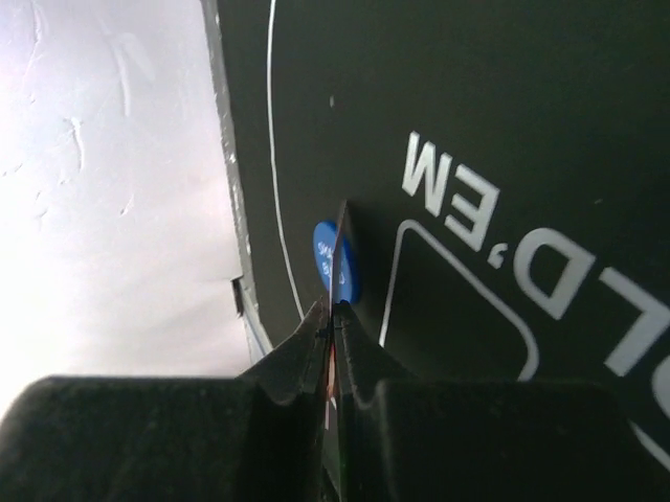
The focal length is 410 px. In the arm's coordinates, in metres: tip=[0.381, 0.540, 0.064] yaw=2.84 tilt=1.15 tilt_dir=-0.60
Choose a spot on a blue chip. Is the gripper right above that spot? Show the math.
Blue chip: at (327, 229)
Going straight down, the gripper lands at: (417, 283)
Error right in the picture ≈ -0.074 m
Error up in the picture ≈ -0.014 m (as if seen from straight overhead; perspective puts the point's pixel above the landing spot)
Picture right, in the arm's axes = (cos(yaw), sin(yaw)) = (cos(2.84), sin(2.84)) = (-0.955, 0.297)
Picture up, in the arm's axes = (-sin(yaw), cos(yaw)) = (-0.297, -0.955)
Move = error right · picture right + error up · picture up = -0.074 · (-0.955, 0.297) + (-0.014) · (-0.297, -0.955) = (0.075, -0.009) m
Goal = tip + move = (0.381, 0.540) + (0.075, -0.009) = (0.456, 0.531) m
Distance to move = √(0.075² + (-0.009)²) = 0.076 m
Lined up (within 0.02 m)? 0.076 ≥ 0.02, so no
